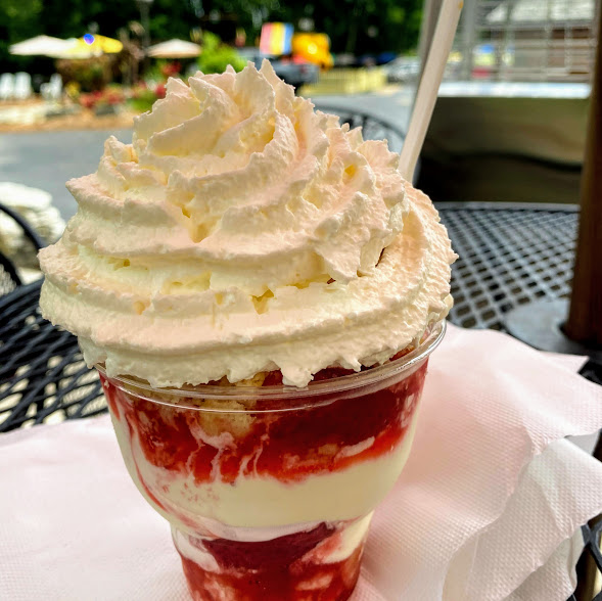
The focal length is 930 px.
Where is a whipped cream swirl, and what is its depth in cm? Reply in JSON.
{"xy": [245, 242], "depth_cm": 26.5}
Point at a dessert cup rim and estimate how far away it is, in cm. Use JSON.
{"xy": [281, 390], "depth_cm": 26.3}
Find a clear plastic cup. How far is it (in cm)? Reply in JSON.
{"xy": [270, 472], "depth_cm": 26.7}
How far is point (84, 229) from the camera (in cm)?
27.0
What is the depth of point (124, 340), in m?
0.263
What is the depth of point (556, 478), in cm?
28.2
